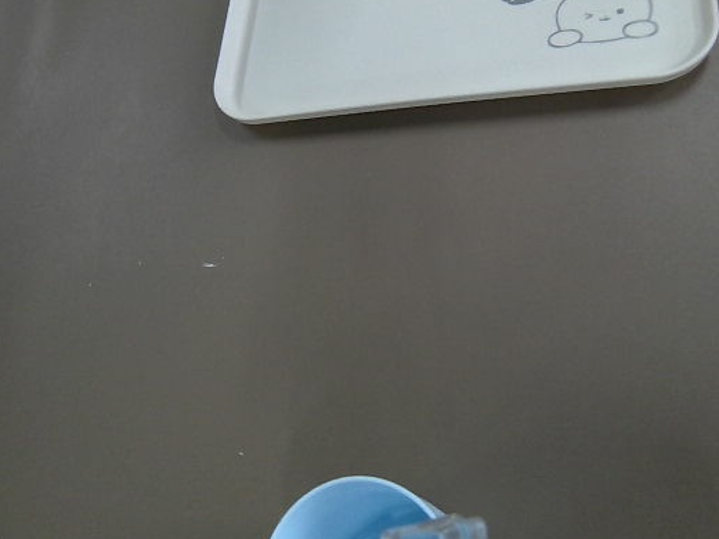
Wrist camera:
Q: The surface at (347, 413): less than 20 cm from camera?
[A] Yes
[B] No
A: [B]
Q: The surface at (324, 488) or the surface at (492, 152), farther from camera?
[A] the surface at (324, 488)
[B] the surface at (492, 152)
A: [B]
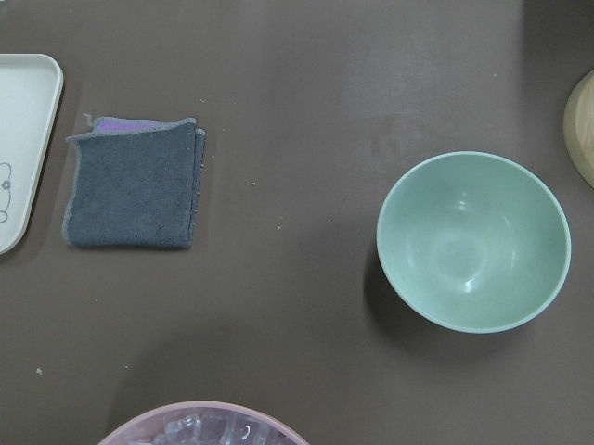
Q: The surface at (168, 60): less than 20 cm from camera?
[A] Yes
[B] No
A: [B]
Q: The surface at (200, 89) or the surface at (380, 369), farther from camera?
[A] the surface at (380, 369)
[B] the surface at (200, 89)
A: [B]
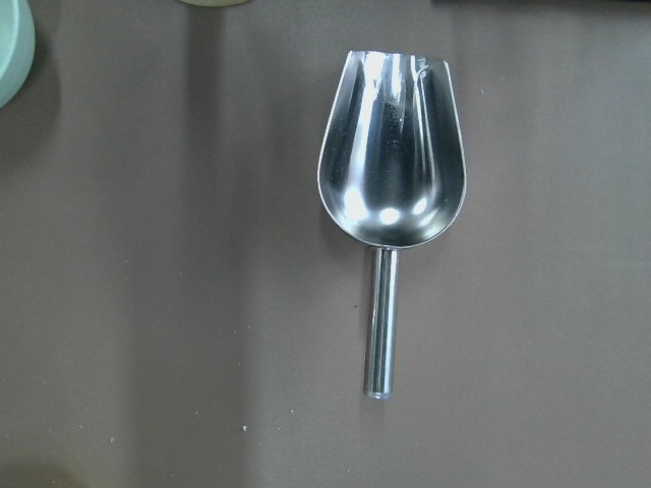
Q: The surface at (139, 340): less than 15 cm from camera?
[A] No
[B] Yes
A: [A]
